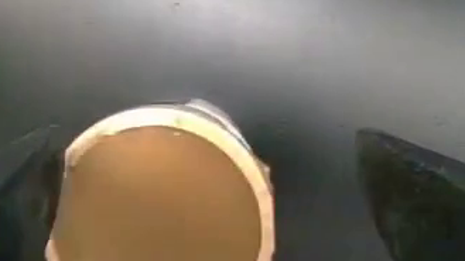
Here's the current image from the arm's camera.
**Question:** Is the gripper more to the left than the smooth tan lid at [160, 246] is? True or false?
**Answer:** False

